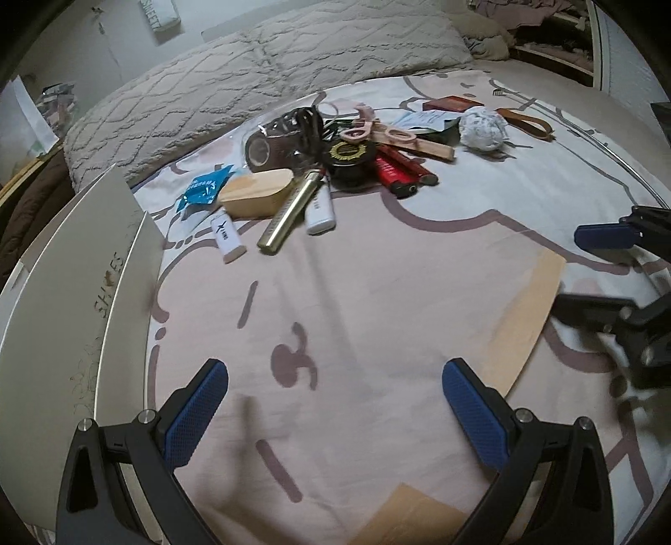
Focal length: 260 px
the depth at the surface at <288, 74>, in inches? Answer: Approximately 19.8 in.
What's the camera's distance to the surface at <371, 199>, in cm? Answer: Approximately 19.4 cm.
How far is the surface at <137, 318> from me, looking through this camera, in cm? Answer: Maybe 16.7 cm.
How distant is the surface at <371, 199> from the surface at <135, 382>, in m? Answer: The distance is about 0.229 m.
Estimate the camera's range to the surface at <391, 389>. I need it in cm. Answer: Roughly 11.0 cm from the viewpoint.
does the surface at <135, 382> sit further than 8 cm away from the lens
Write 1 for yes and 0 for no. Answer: 1
